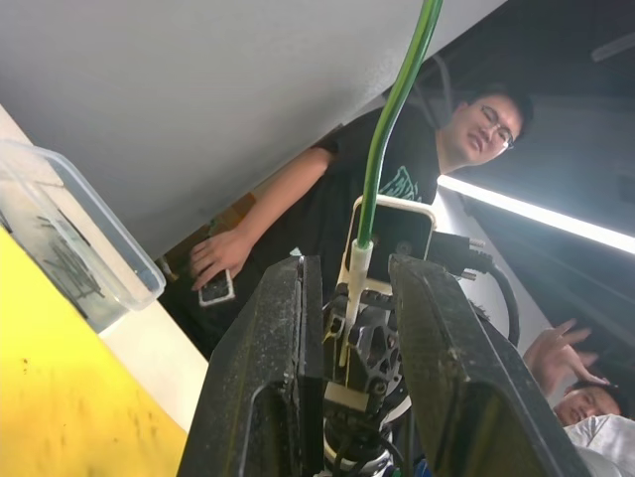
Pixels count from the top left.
Operator: what is distance of point [467, 158] to the camera
Robot: 100.1 cm
Operator: Checking: how far is point [315, 162] from my camera right now?
Robot: 87.7 cm
Operator: Is point [179, 58] nearer to the camera than point [99, 354], or the other way round?
Robot: Point [99, 354]
Operator: Can you tell if point [274, 361] is more than 3 cm away from the camera?
Robot: Yes
Operator: What is the direct line distance between point [315, 162] and point [179, 58]?
Robot: 33.9 cm
Operator: How far is it from point [274, 361] over to point [467, 158]?
Robot: 104.4 cm
